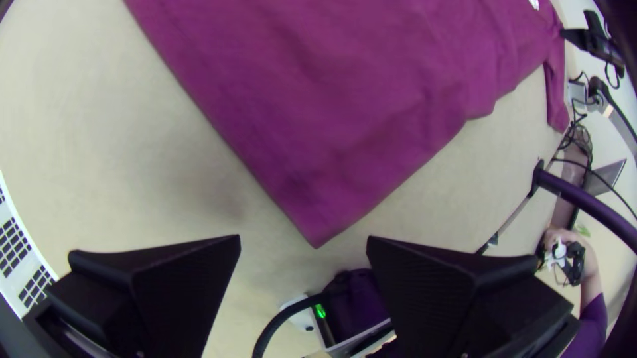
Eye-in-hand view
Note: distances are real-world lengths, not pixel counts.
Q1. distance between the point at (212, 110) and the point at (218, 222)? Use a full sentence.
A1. As the crow flies, the point at (212, 110) to the point at (218, 222) is 6.6 cm.

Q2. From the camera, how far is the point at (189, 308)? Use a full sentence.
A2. Looking through the camera, the point at (189, 308) is about 6.3 cm away.

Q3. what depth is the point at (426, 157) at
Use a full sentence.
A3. From the viewpoint of this photo, the point at (426, 157) is 14.7 cm away.

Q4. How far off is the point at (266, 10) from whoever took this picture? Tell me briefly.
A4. The point at (266, 10) is at a depth of 9.5 cm.

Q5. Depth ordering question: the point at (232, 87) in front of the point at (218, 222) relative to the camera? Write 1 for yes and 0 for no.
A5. 1

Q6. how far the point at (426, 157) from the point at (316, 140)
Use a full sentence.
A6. A straight line from the point at (426, 157) to the point at (316, 140) would be 8.4 cm long.

